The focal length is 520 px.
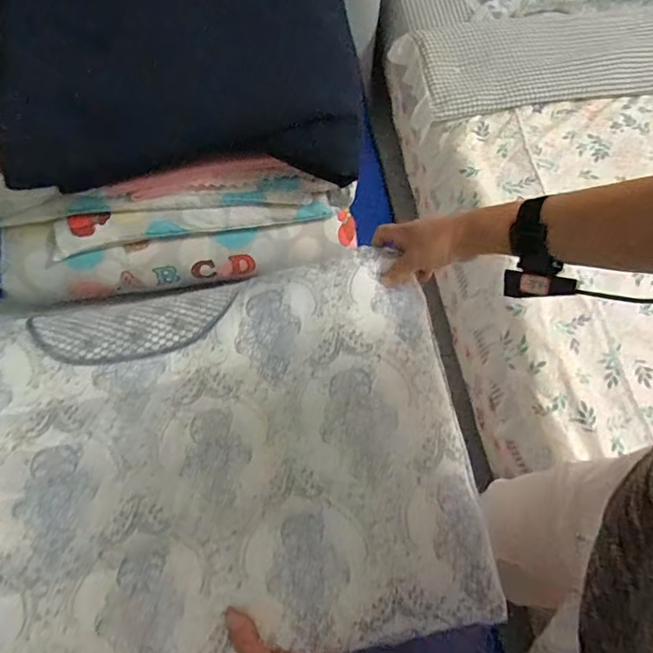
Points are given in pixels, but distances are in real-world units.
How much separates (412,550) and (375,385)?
0.151m

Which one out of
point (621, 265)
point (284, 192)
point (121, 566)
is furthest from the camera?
point (284, 192)

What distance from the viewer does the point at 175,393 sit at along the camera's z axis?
583 millimetres

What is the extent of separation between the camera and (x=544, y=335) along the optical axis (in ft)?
2.876

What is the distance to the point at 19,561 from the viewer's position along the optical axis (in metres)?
0.521

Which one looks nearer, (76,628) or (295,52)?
(76,628)

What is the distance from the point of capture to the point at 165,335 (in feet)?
1.949

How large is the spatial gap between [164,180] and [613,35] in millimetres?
1053

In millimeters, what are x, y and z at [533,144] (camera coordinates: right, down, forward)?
(418, -373, 1017)

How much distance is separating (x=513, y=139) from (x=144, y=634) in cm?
99.0

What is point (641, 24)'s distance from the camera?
42.99 inches

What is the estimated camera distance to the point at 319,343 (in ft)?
1.847

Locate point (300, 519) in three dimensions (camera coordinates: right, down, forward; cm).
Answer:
(-2.5, 17.9, 52.8)

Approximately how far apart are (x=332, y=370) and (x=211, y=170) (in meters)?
0.287

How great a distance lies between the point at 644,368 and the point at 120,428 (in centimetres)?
80.3

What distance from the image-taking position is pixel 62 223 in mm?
641

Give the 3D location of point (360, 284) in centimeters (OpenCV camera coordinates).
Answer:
(3.8, -5.2, 58.9)

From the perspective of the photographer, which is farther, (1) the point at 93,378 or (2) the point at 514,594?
(2) the point at 514,594

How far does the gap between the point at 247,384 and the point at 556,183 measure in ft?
2.475

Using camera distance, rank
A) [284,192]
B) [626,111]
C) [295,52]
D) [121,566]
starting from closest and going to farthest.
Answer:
1. [121,566]
2. [284,192]
3. [295,52]
4. [626,111]

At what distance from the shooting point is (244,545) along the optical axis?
529mm

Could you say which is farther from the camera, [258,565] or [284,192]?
[284,192]

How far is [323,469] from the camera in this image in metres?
0.515
